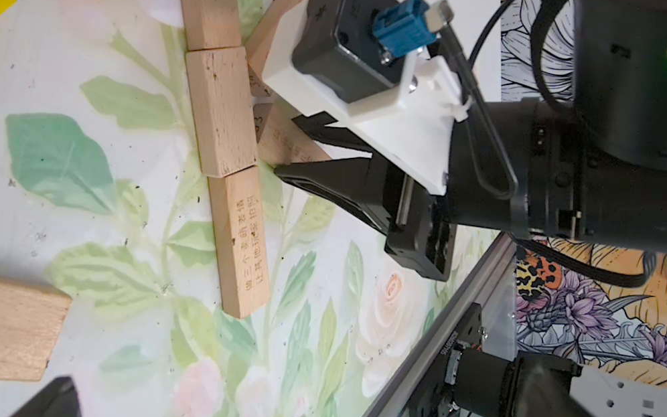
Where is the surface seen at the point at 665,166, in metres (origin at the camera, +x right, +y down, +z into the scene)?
(0.114, -0.015, 0.162)

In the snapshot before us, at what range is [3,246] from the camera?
161 mm

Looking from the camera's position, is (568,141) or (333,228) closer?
(568,141)

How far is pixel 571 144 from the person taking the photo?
192 millimetres

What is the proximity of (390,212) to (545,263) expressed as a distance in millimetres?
670

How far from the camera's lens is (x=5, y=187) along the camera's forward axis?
0.517 ft

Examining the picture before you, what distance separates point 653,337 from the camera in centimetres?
74.2

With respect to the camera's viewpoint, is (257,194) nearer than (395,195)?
No

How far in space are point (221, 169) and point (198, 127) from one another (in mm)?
23

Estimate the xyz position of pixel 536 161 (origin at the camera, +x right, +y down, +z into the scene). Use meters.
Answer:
(0.085, -0.020, 0.196)

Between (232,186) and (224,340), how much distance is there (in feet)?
0.281

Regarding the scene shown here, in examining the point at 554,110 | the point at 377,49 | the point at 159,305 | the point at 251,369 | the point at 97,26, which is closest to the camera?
the point at 377,49

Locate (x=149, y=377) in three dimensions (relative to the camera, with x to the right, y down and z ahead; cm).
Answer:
(-9.0, 7.4, 22.2)

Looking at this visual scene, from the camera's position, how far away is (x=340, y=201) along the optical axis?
24.8cm

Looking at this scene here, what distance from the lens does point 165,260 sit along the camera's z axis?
0.722 feet

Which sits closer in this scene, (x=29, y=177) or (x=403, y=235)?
(x=29, y=177)

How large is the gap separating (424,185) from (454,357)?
397 mm

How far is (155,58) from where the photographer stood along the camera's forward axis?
199mm

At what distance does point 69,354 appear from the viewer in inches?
7.40

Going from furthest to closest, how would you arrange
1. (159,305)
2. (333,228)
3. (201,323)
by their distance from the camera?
(333,228)
(201,323)
(159,305)

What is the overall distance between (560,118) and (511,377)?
0.399 m

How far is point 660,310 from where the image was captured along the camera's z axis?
2.372 ft

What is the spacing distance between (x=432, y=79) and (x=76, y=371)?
0.598 ft
